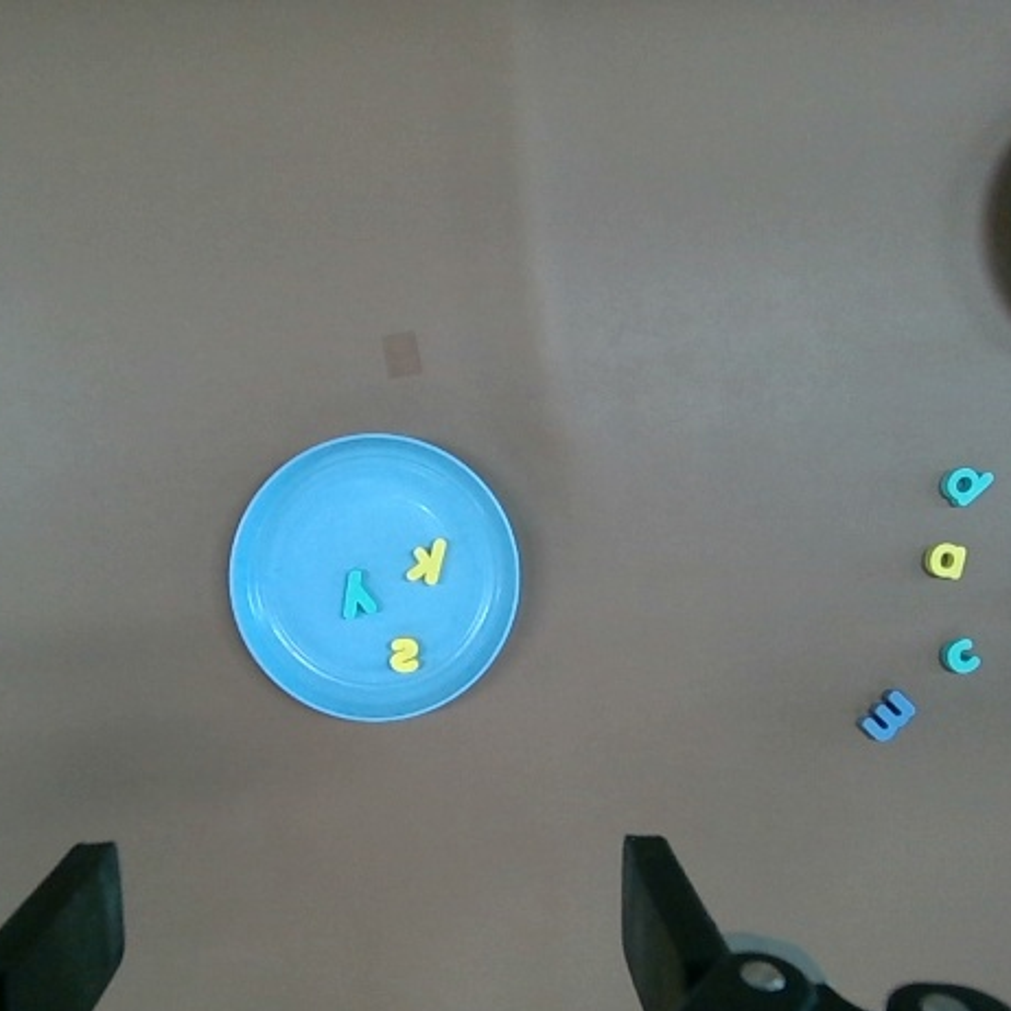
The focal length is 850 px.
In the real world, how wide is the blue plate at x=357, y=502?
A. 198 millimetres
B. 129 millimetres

A. 198 millimetres

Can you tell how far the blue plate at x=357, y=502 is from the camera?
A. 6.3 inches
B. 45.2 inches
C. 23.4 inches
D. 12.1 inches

C. 23.4 inches

